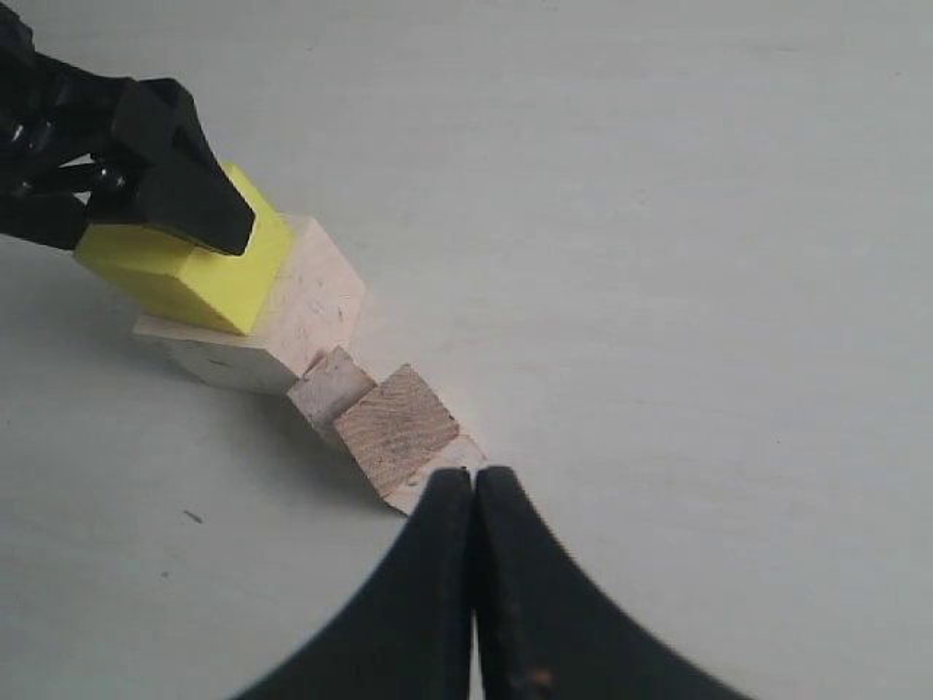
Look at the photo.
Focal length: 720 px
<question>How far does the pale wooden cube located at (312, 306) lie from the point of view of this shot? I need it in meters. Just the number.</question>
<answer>0.387</answer>
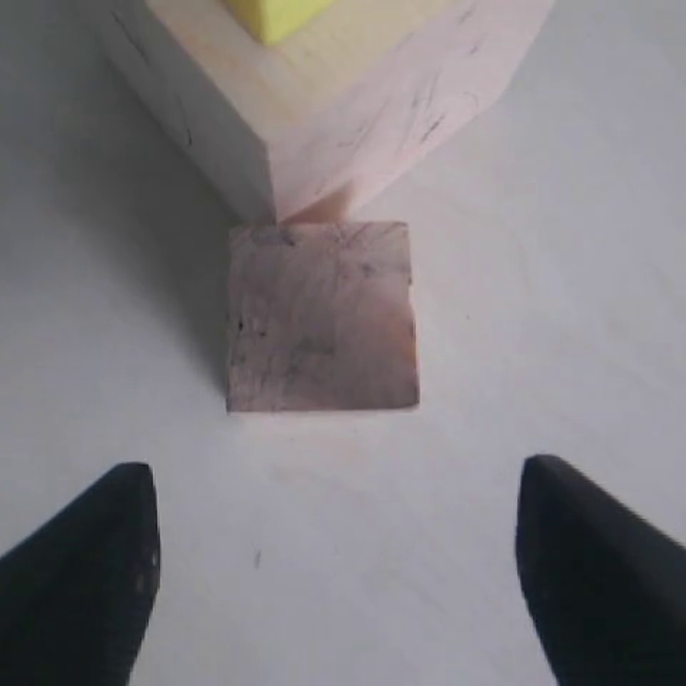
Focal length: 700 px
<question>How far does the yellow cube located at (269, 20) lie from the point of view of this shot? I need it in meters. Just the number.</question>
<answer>0.104</answer>
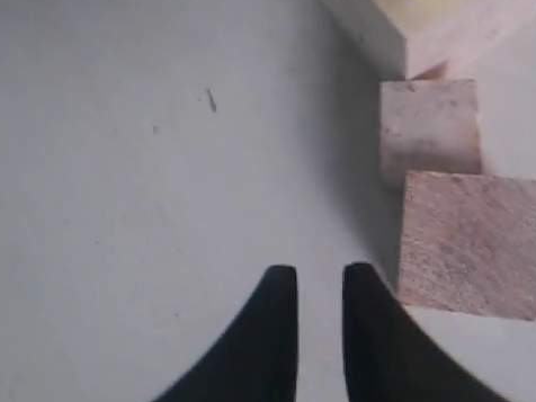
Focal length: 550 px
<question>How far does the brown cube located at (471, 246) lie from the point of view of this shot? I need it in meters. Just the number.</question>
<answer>0.197</answer>
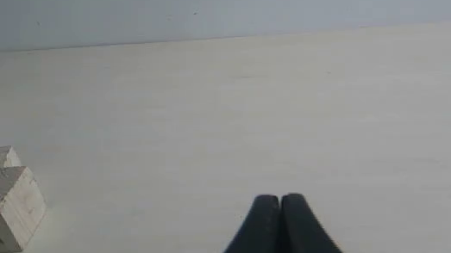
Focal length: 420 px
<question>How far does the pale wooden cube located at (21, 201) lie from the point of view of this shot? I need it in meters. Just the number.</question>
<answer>0.342</answer>
